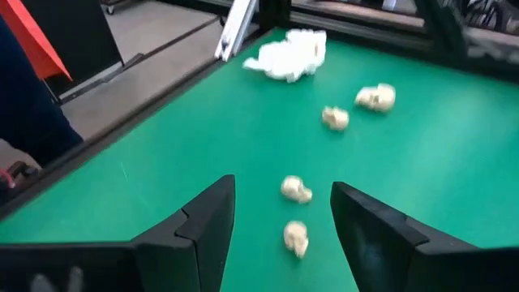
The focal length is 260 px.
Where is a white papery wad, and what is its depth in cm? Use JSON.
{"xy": [289, 53], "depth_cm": 26.5}
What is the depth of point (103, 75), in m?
1.835
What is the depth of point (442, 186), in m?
0.184
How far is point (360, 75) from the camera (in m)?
0.283
